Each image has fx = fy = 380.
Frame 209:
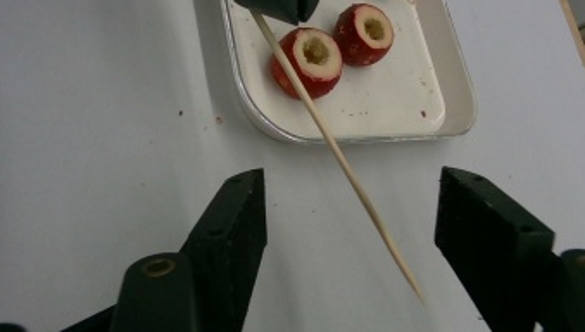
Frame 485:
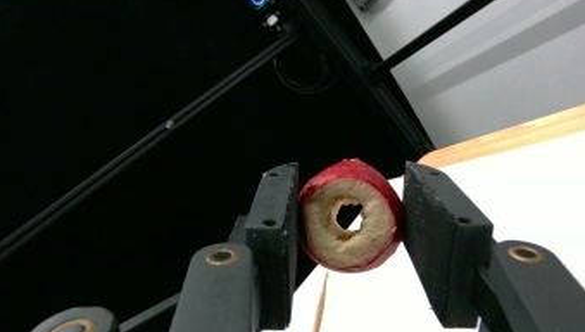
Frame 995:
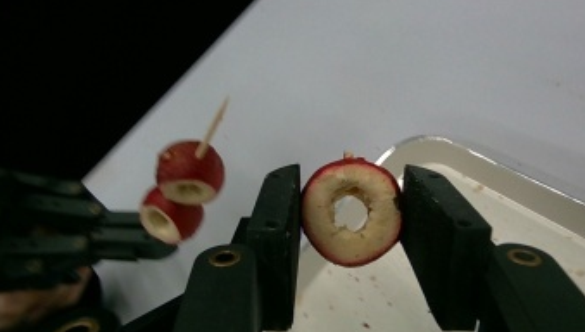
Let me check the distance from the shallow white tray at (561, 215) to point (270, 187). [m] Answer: Around 0.143 metres, point to point.
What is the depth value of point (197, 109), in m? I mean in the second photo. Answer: Close to 1.207 metres.
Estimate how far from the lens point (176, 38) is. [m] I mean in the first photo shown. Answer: Approximately 0.157 metres.
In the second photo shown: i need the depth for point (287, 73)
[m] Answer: It's about 1.377 metres away.
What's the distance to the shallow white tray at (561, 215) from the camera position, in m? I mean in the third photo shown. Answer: Roughly 0.159 metres.
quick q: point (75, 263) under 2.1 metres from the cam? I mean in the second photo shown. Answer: Yes
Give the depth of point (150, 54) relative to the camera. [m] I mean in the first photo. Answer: Depth: 0.150 metres.
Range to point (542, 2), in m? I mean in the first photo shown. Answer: About 0.355 metres from the camera.
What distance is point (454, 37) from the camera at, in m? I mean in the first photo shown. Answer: Depth: 0.224 metres.
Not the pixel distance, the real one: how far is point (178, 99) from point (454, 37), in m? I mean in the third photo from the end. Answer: About 0.171 metres, straight-line.
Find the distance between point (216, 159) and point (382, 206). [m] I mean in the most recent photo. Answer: Roughly 0.105 metres.
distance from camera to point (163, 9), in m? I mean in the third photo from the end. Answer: Close to 0.158 metres.
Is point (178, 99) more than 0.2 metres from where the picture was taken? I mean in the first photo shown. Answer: No
